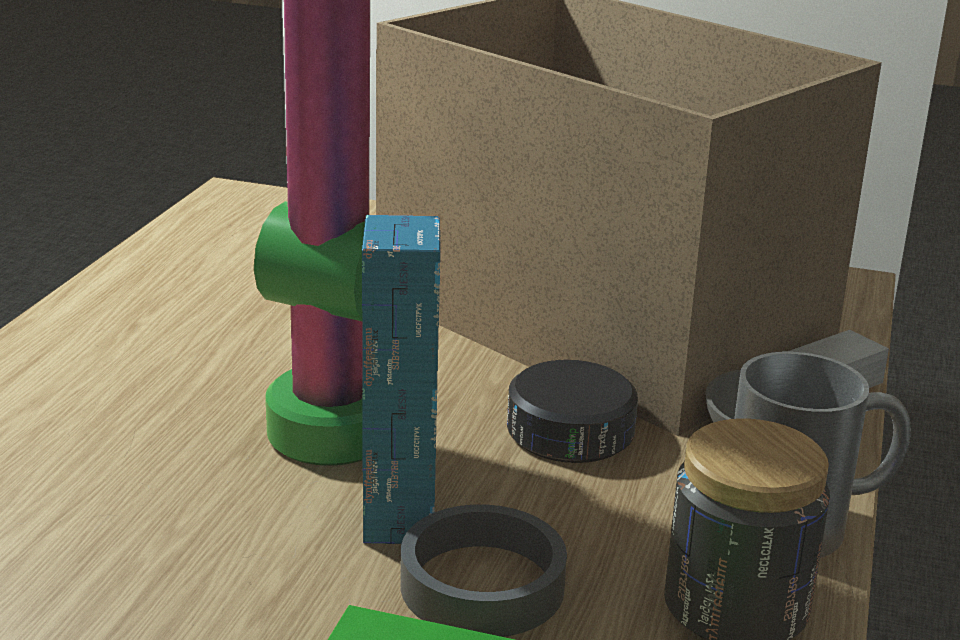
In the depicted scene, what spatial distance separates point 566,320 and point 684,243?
4.97 inches

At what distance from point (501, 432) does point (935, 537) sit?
1.313 m

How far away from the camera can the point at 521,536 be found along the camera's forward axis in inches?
31.99

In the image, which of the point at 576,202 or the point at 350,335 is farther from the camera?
the point at 576,202

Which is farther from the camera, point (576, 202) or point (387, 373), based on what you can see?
point (576, 202)

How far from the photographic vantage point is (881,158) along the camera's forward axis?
1372mm

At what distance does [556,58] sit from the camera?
1184 millimetres

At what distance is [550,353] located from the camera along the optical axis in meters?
1.010

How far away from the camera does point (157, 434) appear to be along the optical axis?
0.926 m

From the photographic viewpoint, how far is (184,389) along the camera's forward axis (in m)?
0.982

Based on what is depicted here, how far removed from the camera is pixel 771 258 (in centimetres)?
96.0

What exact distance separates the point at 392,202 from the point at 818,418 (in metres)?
0.420

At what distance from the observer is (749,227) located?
92.5 cm

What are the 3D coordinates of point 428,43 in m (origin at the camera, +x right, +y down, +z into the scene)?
(-0.036, -0.196, 1.004)

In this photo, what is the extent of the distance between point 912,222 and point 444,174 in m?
2.389

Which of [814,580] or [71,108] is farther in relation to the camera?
[71,108]

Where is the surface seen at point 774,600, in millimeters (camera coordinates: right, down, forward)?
(151, 144, 728)
